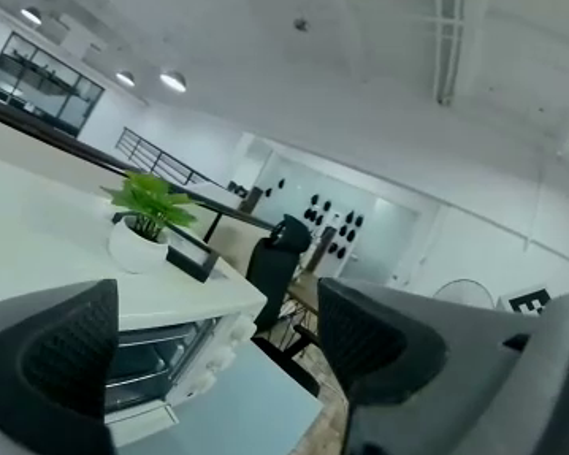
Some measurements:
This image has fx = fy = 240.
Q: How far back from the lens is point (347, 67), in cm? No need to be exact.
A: roughly 322 cm
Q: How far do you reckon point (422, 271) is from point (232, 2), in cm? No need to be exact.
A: roughly 437 cm
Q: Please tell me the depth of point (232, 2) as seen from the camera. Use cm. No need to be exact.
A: roughly 232 cm
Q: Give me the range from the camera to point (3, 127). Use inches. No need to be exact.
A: roughly 12 in
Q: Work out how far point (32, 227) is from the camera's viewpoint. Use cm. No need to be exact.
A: roughly 14 cm
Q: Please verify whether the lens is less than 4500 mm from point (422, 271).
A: yes
